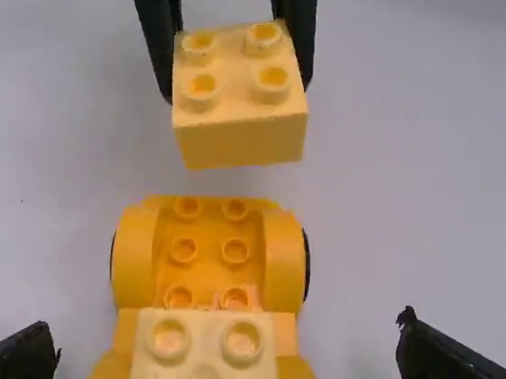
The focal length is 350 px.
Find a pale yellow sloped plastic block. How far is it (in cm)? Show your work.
Location: (204, 368)
Edges: (133, 366), (275, 366)
Apparent size = 275 - 133 = 142 px
True size ≈ 3.1 cm
Depth = focal length · true size / apparent size = 350 · 3.1 / 142 = 7.6 cm
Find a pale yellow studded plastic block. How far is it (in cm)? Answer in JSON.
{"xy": [240, 104], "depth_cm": 8.4}
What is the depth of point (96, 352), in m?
0.12
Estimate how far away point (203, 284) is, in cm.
10.8
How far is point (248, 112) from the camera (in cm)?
8.3
